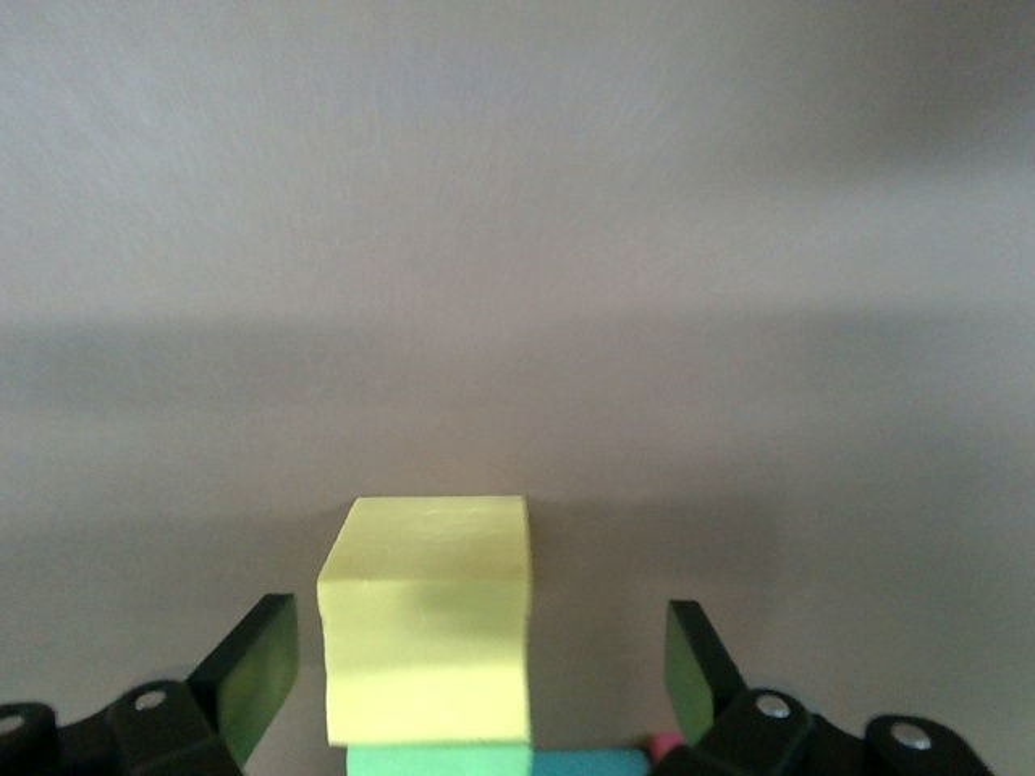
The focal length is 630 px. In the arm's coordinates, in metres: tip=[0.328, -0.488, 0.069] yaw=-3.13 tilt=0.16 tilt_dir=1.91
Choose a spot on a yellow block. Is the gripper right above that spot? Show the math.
Yellow block: at (426, 577)
Going straight down, the gripper lands at: (483, 591)
Offset right in the picture ≈ -0.017 m
Offset up in the picture ≈ 0.004 m
Picture right, in the arm's axes = (cos(yaw), sin(yaw)) = (cos(-3.13), sin(-3.13)) = (-1.000, -0.012)
Picture up, in the arm's axes = (-sin(yaw), cos(yaw)) = (0.012, -1.000)
Move = offset right * picture right + offset up * picture up = -0.017 * (-1.000, -0.012) + 0.004 * (0.012, -1.000) = (0.017, -0.004) m
New position = tip + move = (0.328, -0.488) + (0.017, -0.004) = (0.345, -0.492) m
Distance to move = sqrt(0.017^2 + (-0.004)^2) = 0.017 m
Lined up (within 0.02 m)? 0.017 < 0.02, so yes
